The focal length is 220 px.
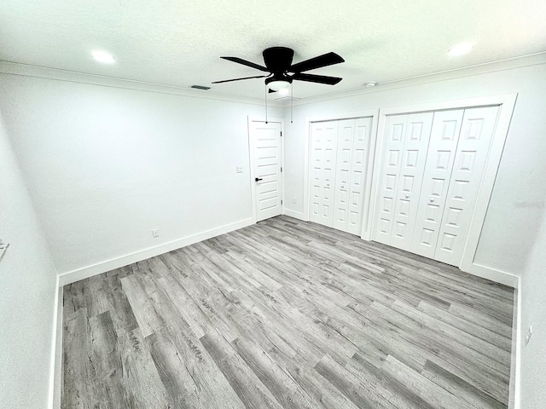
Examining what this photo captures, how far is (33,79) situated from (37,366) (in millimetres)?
2613

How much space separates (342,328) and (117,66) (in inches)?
135

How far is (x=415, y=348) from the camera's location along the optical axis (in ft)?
5.88

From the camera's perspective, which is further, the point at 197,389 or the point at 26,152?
the point at 26,152

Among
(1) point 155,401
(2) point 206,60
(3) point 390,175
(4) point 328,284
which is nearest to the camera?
(1) point 155,401

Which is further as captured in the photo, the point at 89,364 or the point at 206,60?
the point at 206,60

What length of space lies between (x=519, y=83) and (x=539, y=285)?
2031mm

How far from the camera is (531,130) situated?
7.31ft

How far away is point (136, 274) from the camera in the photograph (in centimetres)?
287

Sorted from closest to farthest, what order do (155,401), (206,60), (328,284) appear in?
(155,401) < (206,60) < (328,284)

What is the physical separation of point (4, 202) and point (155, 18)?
1.63 meters

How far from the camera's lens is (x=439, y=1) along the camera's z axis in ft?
4.10

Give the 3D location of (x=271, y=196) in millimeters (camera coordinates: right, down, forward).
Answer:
(-29, -183, 4883)

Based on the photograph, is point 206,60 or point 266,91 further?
point 266,91

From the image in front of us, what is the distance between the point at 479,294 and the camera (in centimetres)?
241

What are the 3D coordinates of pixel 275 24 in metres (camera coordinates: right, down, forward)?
(0.01, -1.23, 1.47)

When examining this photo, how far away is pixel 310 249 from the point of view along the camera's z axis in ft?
11.4

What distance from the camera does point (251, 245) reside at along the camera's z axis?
3639 millimetres

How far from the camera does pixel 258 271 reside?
291 cm

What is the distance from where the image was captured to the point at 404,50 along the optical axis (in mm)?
1940

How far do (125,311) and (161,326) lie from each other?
0.51m

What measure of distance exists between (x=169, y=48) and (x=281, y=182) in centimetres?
340

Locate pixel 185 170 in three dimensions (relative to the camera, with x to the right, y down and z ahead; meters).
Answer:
(-1.39, -0.54, 3.44)
